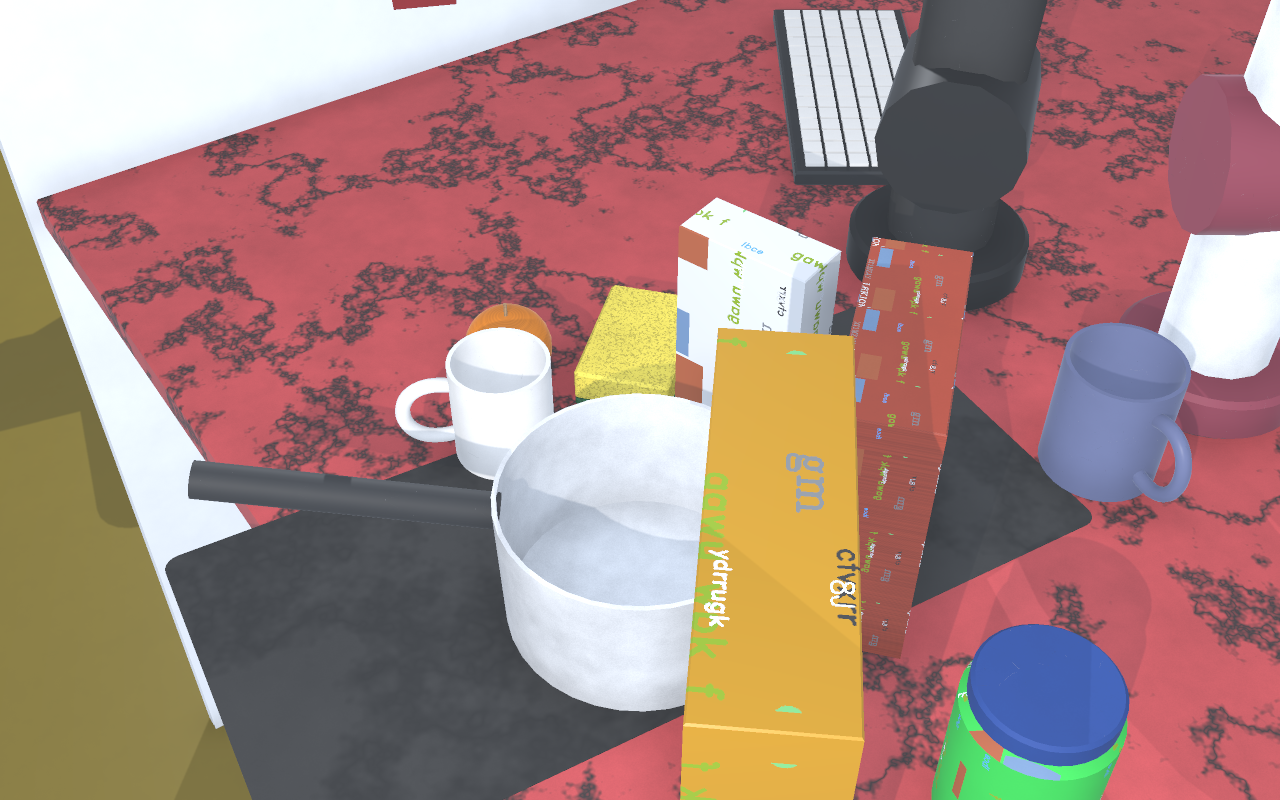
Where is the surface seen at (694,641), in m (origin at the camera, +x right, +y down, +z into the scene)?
(0.019, 0.082, 0.466)

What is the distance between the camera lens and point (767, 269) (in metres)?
0.784

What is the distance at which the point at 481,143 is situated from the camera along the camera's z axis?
4.049 ft

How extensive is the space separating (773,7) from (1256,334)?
26.86 inches

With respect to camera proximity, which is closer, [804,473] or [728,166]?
[804,473]

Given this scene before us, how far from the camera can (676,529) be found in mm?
886

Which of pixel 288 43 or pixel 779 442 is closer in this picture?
pixel 779 442

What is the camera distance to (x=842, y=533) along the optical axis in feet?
1.649

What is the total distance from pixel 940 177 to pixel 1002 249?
105 millimetres

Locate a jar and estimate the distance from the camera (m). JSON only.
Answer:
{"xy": [1034, 720], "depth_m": 0.646}

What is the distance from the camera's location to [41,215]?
3.865 feet

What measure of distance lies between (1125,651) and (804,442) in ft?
1.265

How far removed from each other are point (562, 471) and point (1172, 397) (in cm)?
38.3

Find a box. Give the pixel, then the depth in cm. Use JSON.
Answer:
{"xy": [777, 577], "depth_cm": 48.7}

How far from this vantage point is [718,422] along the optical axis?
54.6cm

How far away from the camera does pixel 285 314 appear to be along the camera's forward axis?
1055mm

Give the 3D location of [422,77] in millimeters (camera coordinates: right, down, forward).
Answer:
(-210, -311, 1321)

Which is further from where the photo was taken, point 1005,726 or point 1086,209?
point 1086,209

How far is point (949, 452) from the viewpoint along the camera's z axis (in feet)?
3.095
